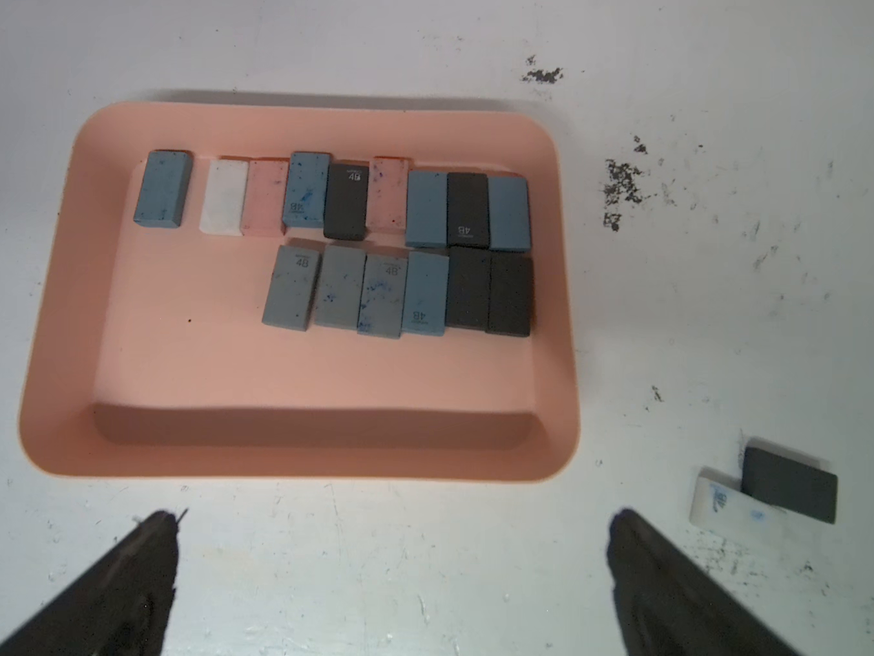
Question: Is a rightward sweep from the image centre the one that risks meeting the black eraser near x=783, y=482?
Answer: yes

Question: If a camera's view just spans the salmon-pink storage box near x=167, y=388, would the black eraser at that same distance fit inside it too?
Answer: yes

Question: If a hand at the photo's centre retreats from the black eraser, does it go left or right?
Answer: left

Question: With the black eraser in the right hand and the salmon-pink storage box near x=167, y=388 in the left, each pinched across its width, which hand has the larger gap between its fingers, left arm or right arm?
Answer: left arm

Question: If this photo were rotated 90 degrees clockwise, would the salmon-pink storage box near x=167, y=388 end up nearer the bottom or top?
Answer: top

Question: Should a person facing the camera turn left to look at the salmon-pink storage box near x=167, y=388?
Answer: no

